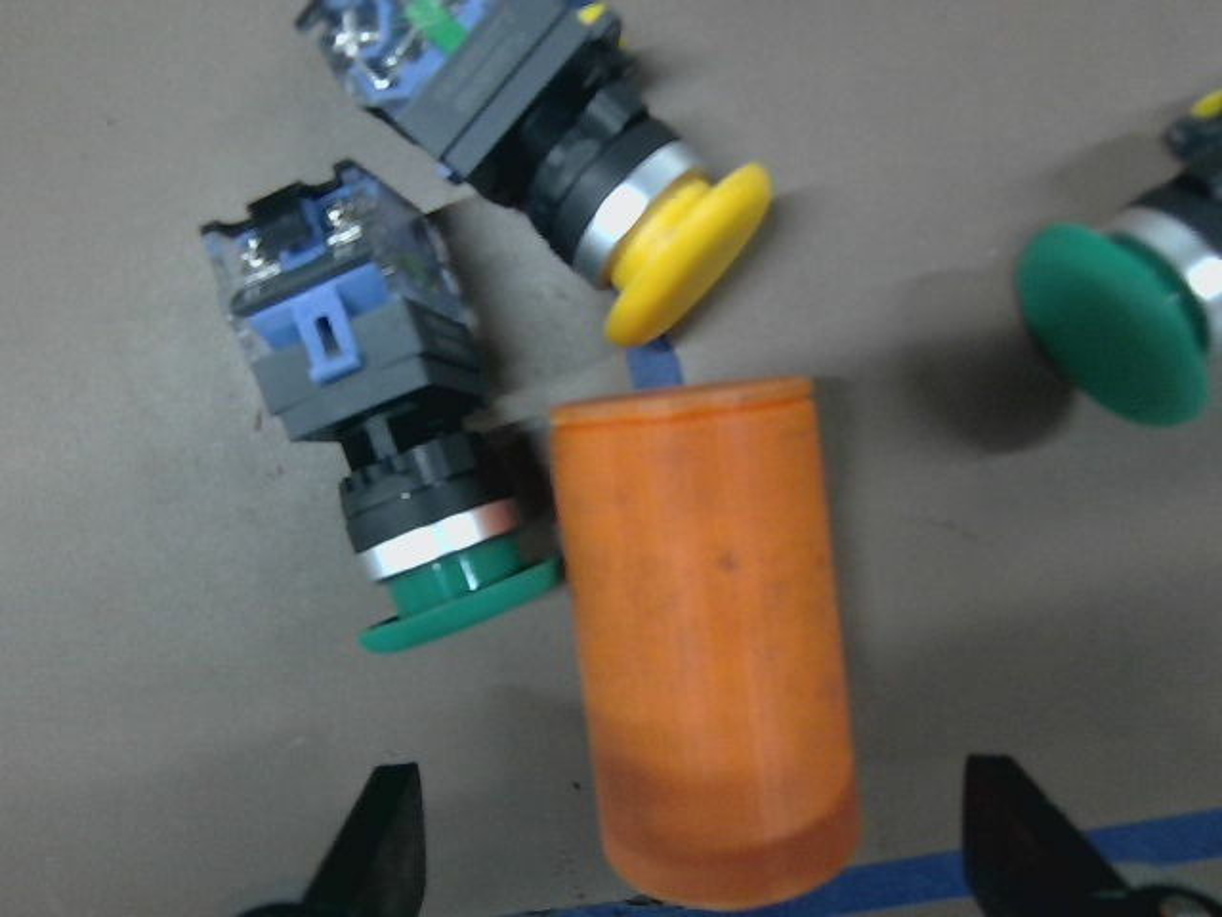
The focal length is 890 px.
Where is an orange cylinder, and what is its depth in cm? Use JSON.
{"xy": [690, 488], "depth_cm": 13.3}
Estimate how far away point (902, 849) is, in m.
0.182
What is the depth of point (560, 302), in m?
0.178
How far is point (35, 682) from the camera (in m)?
0.199
